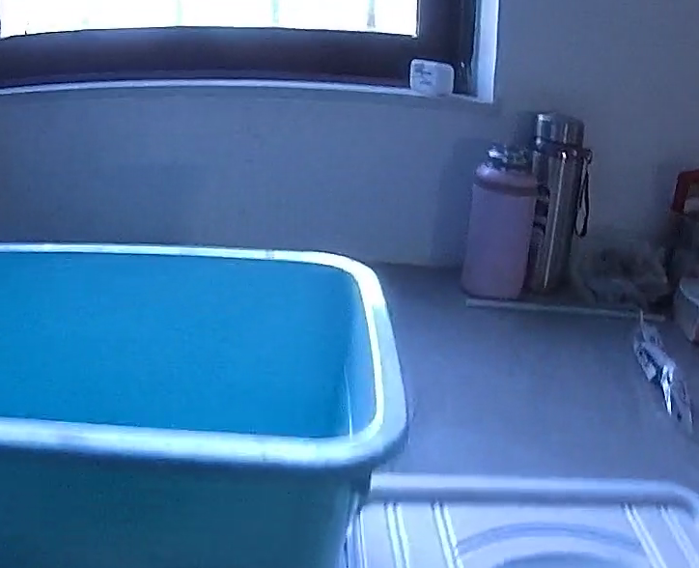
- checking depth order, the grey tabletop at <529, 378> or the spot at <98, 241> nearer the camera?
- The grey tabletop at <529, 378>.
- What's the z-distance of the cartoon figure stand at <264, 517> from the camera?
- I can't see the cartoon figure stand here.
